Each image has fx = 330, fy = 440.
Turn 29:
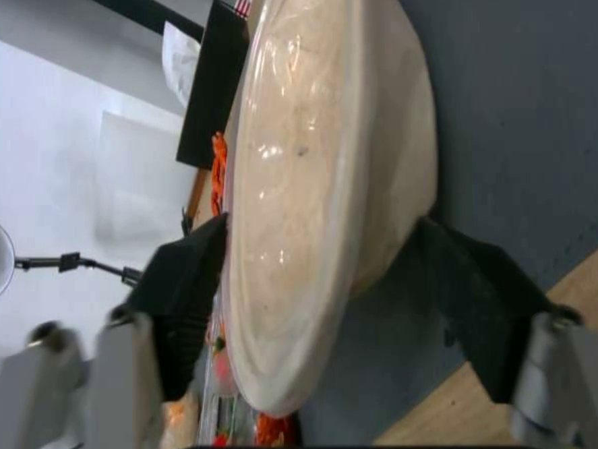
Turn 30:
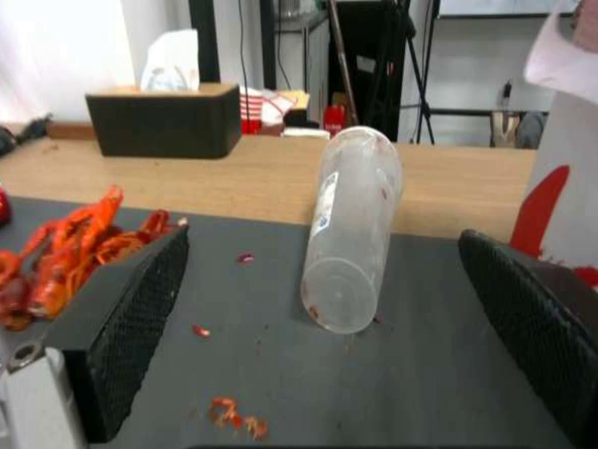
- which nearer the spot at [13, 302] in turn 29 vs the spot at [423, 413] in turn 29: the spot at [423, 413] in turn 29
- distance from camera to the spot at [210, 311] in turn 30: 0.280 m
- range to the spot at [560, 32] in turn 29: 0.111 m
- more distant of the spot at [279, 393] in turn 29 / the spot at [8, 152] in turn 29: the spot at [8, 152] in turn 29
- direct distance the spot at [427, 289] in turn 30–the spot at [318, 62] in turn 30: 1.781 m
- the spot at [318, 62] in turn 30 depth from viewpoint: 1.908 m
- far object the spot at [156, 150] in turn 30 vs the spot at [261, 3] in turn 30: the spot at [261, 3] in turn 30
